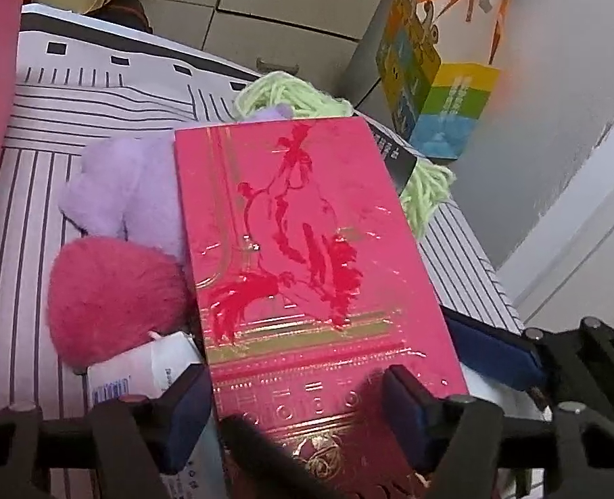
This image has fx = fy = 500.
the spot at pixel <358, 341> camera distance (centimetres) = 16.6
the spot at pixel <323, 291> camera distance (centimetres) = 17.3
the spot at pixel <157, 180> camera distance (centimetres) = 21.2
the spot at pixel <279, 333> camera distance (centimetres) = 16.3
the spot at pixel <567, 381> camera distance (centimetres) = 14.2
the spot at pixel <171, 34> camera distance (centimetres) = 93.0
